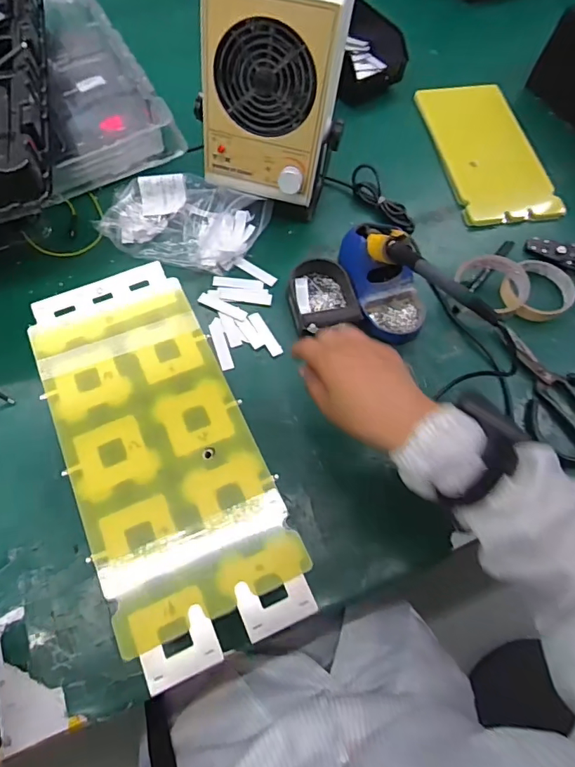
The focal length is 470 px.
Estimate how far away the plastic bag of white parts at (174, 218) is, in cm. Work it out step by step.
Opposite edges: (114, 197), (264, 230)
Physical span ≈ 20.1 cm
Apparent span = √((264 − 114)² + (230 − 197)²) = 154 px
Distance = focal length × physical span / apparent span = 470 × 20.1 / 154 = 61.3 cm
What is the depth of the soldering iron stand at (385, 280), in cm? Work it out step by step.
Opposite edges: (364, 223), (396, 345)
Physical span ≈ 15.2 cm
Apparent span = √((396 − 364)² + (345 − 223)²) = 126 px
Distance = focal length × physical span / apparent span = 470 × 15.2 / 126 = 56.7 cm
